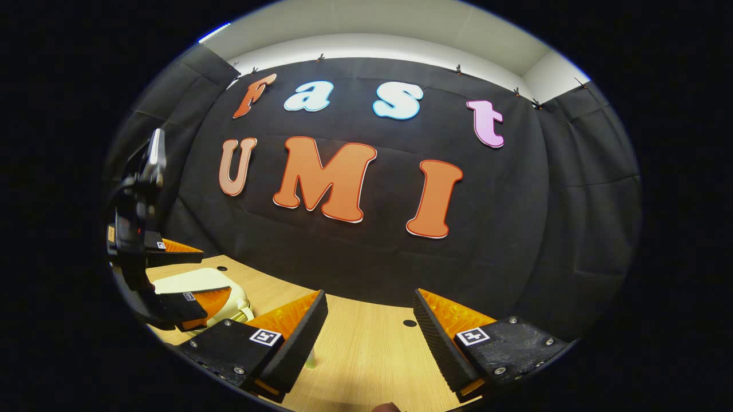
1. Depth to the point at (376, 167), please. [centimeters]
roughly 64.6 cm
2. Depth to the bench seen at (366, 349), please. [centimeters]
roughly 38.7 cm
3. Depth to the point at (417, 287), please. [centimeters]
roughly 67.7 cm
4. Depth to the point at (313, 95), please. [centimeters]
roughly 66.5 cm
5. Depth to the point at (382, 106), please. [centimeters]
roughly 63.5 cm
